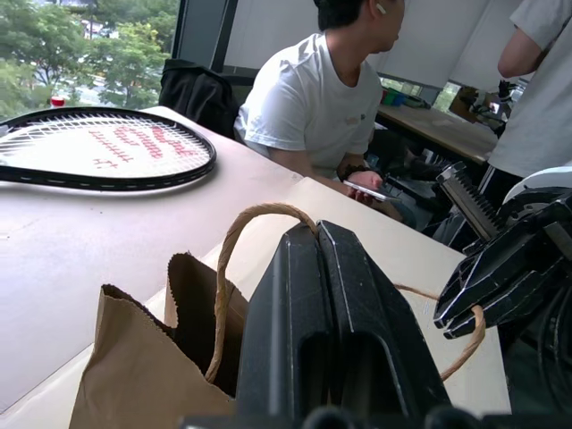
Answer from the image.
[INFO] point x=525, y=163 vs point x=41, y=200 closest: point x=41, y=200
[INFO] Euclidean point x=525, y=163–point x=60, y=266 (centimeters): 106.5
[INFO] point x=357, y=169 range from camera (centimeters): 98.5
